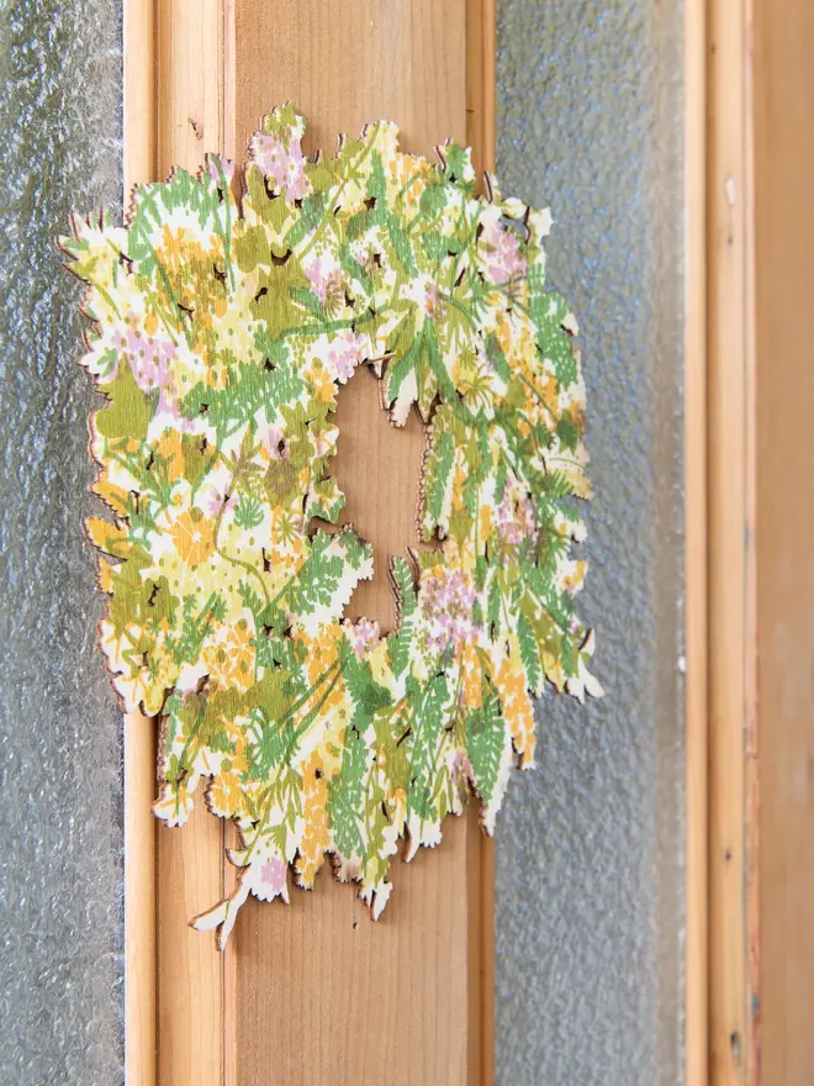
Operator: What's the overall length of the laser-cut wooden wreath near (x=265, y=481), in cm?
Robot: 27.0 cm
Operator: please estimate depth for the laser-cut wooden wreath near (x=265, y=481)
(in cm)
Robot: 47.9 cm
